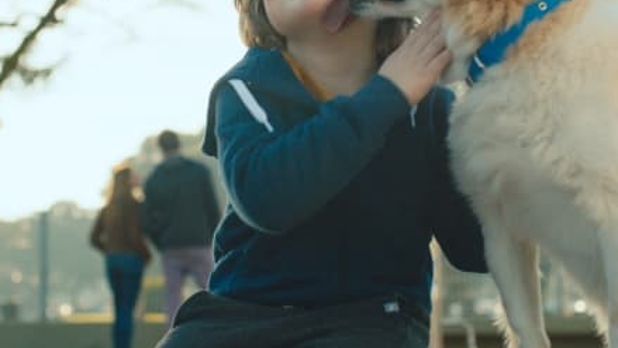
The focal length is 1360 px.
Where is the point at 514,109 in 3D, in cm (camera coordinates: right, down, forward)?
(53, -17, 347)

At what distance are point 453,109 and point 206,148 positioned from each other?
2.54 feet

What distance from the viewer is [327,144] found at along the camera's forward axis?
327 centimetres

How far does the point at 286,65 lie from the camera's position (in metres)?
3.72

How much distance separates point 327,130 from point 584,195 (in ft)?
2.17

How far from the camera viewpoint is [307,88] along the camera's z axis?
3739 millimetres

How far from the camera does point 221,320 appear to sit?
3492 millimetres

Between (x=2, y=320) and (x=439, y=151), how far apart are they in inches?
607

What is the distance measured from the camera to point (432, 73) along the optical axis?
3.47 metres

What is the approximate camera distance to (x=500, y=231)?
3653mm

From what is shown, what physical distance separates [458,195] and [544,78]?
19.2 inches

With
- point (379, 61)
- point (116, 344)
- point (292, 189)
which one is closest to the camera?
point (292, 189)

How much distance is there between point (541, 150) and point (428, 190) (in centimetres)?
48

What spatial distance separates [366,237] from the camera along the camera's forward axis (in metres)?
3.58

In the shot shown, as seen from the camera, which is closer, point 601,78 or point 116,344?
point 601,78

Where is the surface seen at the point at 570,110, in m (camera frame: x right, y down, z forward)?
(0.65, -0.16, 3.38)

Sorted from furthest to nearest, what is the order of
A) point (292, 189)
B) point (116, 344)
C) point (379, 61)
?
point (116, 344)
point (379, 61)
point (292, 189)

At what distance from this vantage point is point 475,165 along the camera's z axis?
3.55 meters

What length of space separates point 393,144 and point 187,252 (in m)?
8.73

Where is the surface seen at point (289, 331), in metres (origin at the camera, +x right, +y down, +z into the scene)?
(-0.05, 0.39, 3.40)

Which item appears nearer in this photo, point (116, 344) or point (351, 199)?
point (351, 199)

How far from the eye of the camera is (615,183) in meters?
3.32
